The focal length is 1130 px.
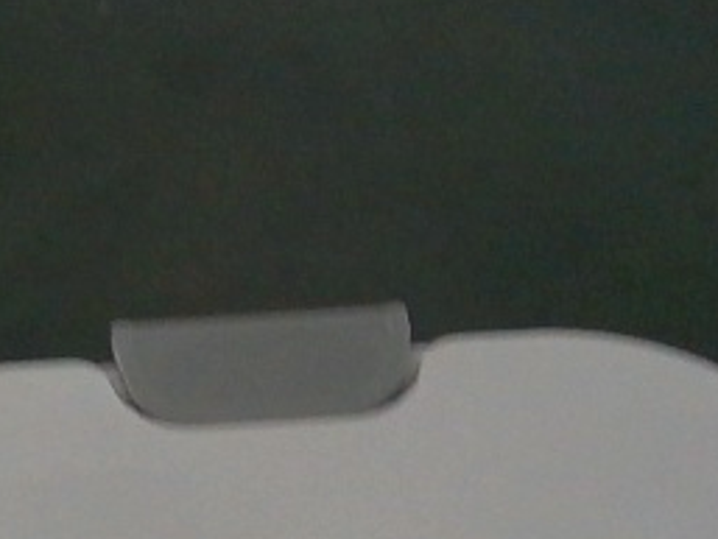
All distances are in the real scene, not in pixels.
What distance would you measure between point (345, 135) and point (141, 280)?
0.185m

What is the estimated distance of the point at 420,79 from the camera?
2.465 ft

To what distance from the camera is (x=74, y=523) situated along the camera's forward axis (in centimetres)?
20.7

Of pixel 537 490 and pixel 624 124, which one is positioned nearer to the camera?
pixel 537 490

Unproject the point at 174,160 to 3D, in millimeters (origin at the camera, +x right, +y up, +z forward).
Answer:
(-106, 62, 655)

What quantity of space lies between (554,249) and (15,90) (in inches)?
13.71

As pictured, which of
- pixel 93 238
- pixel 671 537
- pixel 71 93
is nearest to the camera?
pixel 671 537

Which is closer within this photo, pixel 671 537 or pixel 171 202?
pixel 671 537

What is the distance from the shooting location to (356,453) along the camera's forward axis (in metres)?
0.225

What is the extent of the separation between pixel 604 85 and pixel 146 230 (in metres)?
0.321

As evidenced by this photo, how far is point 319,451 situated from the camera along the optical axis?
22.5 cm

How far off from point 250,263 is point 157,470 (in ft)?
1.180

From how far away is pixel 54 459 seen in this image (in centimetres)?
22.0

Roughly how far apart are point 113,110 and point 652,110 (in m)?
0.327

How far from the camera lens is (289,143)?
26.64 inches

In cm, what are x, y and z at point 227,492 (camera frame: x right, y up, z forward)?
(-2.6, -4.3, 21.5)

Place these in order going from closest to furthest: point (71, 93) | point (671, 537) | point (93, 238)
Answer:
point (671, 537) → point (93, 238) → point (71, 93)

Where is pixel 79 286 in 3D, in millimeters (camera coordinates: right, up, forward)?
(-138, -8, 550)

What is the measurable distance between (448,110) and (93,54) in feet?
0.773

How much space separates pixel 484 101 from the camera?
72.9 centimetres

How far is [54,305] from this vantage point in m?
0.536

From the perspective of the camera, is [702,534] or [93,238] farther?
[93,238]

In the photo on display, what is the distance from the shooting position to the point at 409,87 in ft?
2.427
